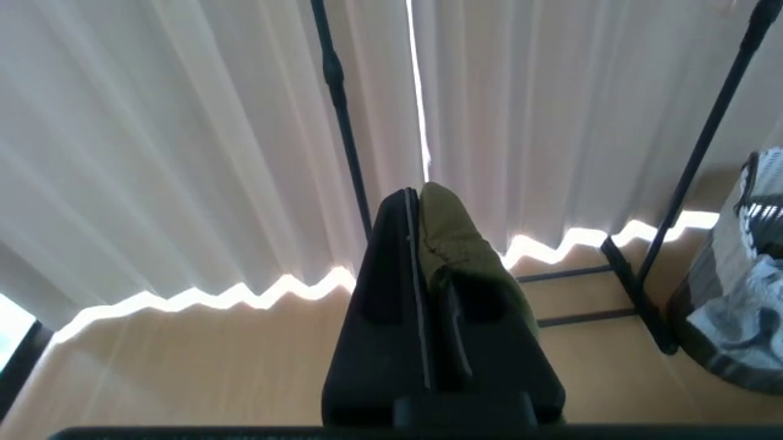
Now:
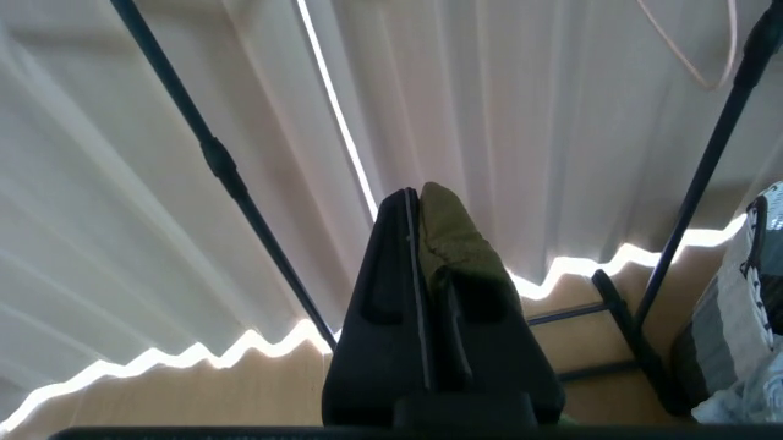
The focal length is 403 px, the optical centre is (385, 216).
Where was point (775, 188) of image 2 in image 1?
[766, 154]
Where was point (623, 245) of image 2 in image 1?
[631, 220]
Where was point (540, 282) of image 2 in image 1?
[555, 247]
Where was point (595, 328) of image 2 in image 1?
[601, 284]
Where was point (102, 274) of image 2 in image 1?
[176, 197]
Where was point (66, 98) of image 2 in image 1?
[201, 22]
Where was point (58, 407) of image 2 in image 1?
[104, 330]
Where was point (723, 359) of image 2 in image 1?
[715, 291]
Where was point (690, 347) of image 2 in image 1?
[686, 294]
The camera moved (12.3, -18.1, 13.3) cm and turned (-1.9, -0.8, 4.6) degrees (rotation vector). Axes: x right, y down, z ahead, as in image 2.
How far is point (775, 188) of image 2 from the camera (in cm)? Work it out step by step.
Match in image 1: (766, 154)
Lens distortion: small
With the camera's turn undone = (766, 154) rotated by (1.9, 0.8, -4.6) degrees = (773, 108)
Disparity in y = 108 - 188 = -80 px
Pixels from centre = 108 - 216 = -108 px
Depth = (focal length * move down - pixels from centre * move ahead) / disparity = (403 * (-18.1) - (-108) * 13.3) / (-80) = (-7294.3 - (-1436.4)) / (-80) = -5857.9 / (-80) = 73.2 cm
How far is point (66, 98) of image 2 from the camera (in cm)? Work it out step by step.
Match in image 1: (201, 22)
Lens distortion: small
With the camera's turn undone = (201, 22) rotated by (1.9, 0.8, -4.6) degrees = (189, 22)
Disparity in x = 189 - 66 = 123 px
Pixels from centre = 189 - 385 = -196 px
Depth = (focal length * move right - pixels from centre * move ahead) / disparity = (403 * 12.3 - (-196) * 13.3) / 123 = (4956.9 - (-2606.8)) / 123 = 7563.7 / 123 = 61.5 cm
